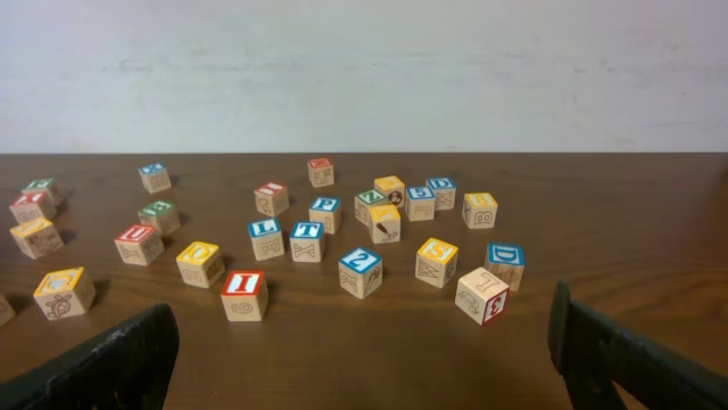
> Teleop here, how wide is the yellow-faced cube @ 200,265 so I can set the jaws, in m? Digits only.
0.047
> Could you estimate how far the blue-faced cube @ 504,257 is from the camera, in m? Digits only.
0.337
